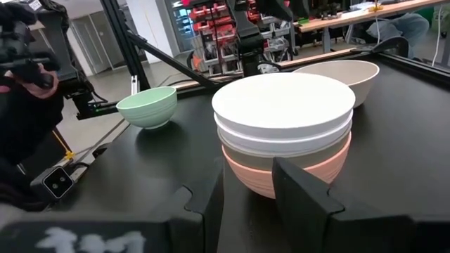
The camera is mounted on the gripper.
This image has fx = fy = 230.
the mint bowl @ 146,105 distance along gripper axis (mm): 394
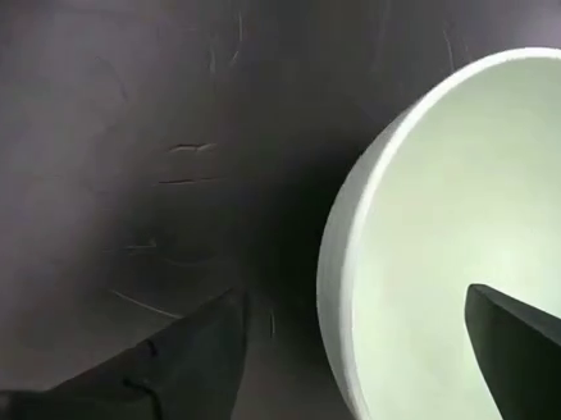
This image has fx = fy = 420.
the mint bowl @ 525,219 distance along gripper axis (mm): 71
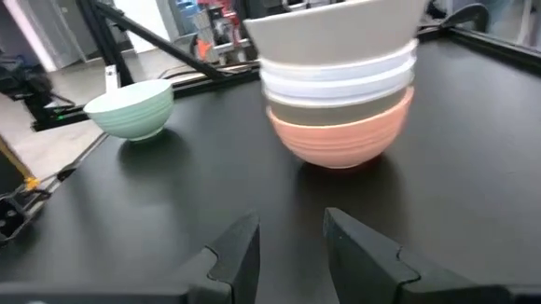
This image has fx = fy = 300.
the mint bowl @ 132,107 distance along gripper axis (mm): 383
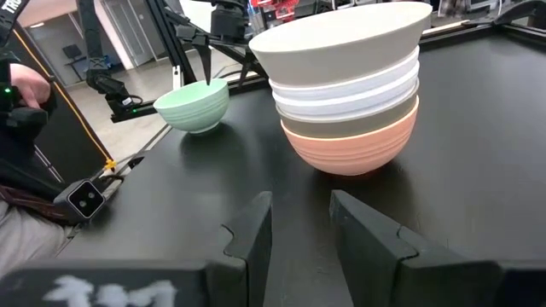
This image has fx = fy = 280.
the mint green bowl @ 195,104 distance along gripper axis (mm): 392
